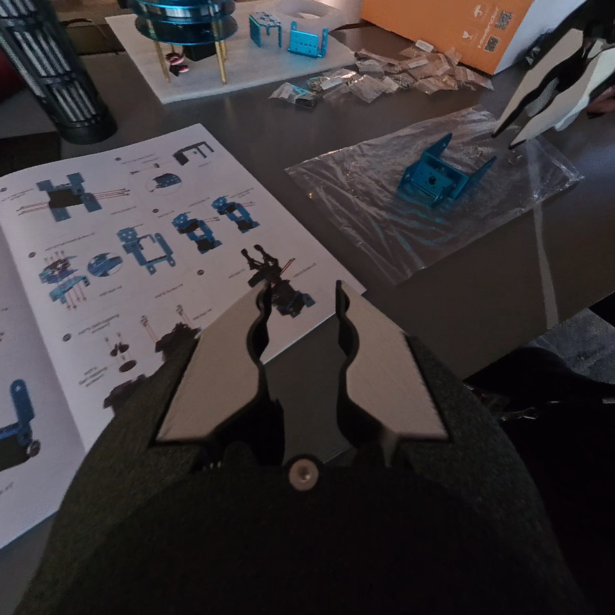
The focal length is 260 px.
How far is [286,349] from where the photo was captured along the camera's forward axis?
0.186 meters

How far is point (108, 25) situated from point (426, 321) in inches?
25.47

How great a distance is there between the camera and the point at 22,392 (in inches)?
6.15

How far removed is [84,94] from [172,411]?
351 millimetres

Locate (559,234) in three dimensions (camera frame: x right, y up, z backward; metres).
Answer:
(0.249, 0.072, -0.255)

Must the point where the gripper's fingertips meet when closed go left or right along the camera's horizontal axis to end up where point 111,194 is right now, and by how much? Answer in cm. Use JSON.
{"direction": "left", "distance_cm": 18.3}

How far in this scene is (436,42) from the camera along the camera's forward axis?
43.1 centimetres

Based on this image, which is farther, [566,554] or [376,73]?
[376,73]

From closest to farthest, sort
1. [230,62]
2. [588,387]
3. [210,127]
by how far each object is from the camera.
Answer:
[210,127], [588,387], [230,62]

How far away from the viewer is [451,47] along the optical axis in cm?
41.9

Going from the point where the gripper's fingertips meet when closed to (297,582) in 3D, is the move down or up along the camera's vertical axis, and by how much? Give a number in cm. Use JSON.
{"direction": "down", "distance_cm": 5.6}

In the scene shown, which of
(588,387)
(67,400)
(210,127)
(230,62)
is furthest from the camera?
(230,62)

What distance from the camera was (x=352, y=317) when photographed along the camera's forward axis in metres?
0.104

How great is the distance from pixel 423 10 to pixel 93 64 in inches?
20.05

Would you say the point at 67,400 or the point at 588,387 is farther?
the point at 588,387

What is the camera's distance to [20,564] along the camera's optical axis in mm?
127

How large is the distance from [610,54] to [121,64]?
562 mm

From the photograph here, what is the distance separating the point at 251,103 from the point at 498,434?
0.416 metres

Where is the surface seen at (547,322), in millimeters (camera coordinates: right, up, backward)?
(195, -12, -209)

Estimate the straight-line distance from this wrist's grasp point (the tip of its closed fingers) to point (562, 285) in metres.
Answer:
0.236

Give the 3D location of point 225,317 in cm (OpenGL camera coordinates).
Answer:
(-3.3, -0.4, -10.4)

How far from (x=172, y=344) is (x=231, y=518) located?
15.8 cm

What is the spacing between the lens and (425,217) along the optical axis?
0.256 meters

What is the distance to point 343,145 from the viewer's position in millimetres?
303

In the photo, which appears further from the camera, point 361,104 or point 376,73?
point 376,73

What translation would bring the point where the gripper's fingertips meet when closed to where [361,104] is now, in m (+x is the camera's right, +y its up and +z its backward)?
(0.073, 0.258, -0.194)

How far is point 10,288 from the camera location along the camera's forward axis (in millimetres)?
188
